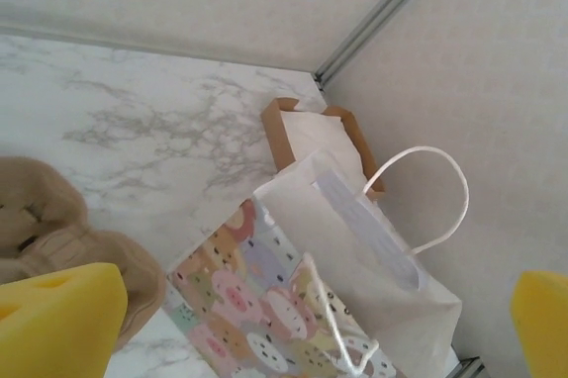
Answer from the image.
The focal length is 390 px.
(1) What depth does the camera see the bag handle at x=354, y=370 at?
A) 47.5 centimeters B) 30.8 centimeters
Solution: B
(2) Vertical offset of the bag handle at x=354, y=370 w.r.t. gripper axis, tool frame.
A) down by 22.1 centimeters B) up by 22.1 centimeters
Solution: A
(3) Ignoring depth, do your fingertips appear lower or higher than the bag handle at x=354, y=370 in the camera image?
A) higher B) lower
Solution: A
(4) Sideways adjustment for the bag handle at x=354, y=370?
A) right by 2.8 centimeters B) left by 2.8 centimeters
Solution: A
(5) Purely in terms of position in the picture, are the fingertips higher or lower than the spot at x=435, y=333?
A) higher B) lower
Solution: A
